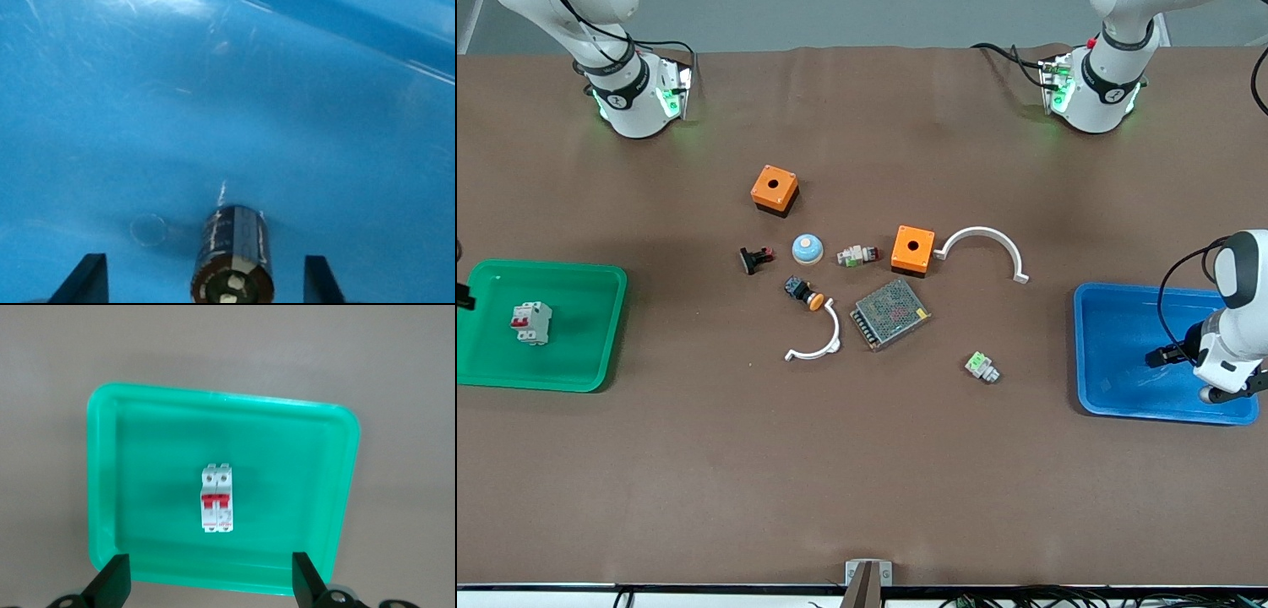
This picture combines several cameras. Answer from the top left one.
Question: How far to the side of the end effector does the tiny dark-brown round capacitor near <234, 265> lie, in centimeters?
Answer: Roughly 1.1 cm right for the tiny dark-brown round capacitor near <234, 265>.

